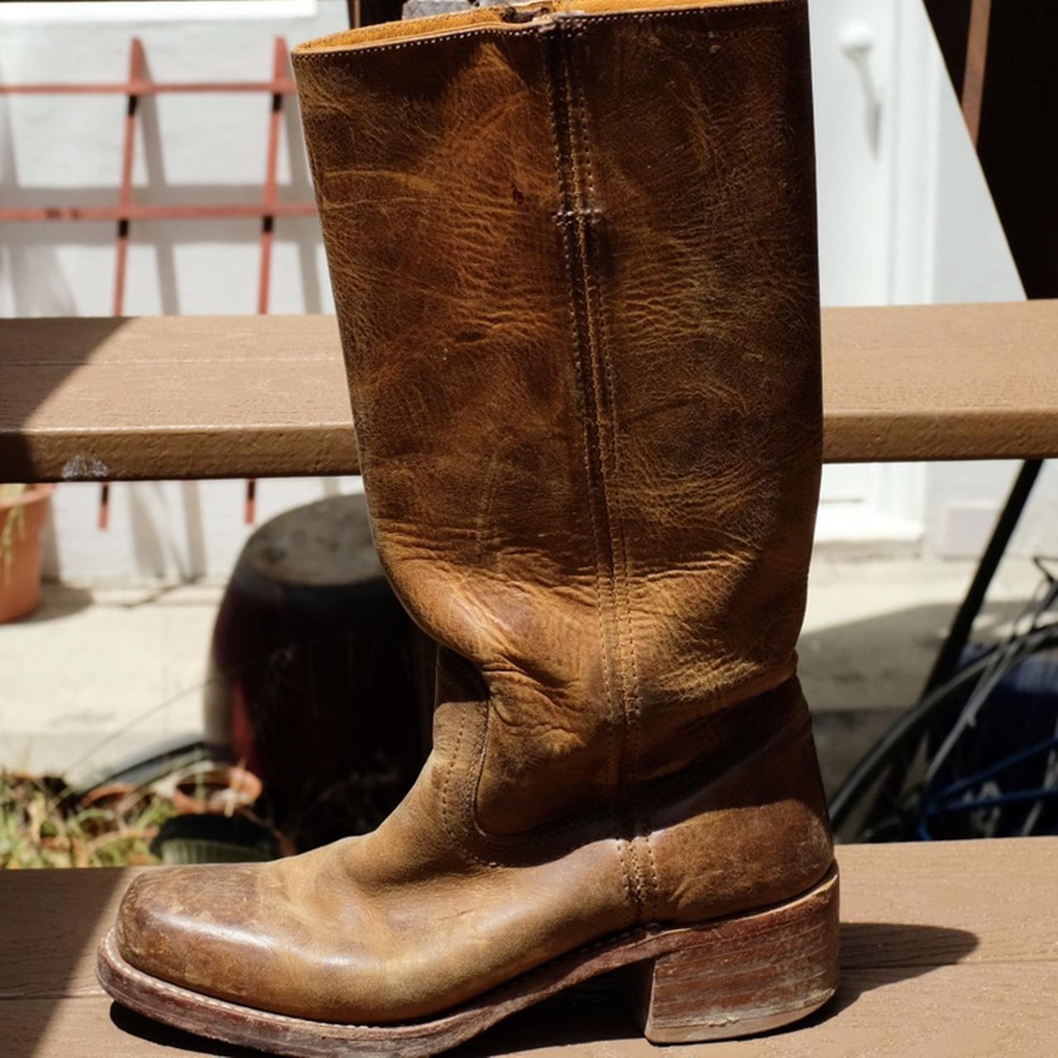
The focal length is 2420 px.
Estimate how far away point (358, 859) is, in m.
1.087
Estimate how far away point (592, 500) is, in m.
1.026
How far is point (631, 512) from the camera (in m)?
1.029
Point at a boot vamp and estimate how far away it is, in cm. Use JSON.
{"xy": [366, 926], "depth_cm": 107.7}
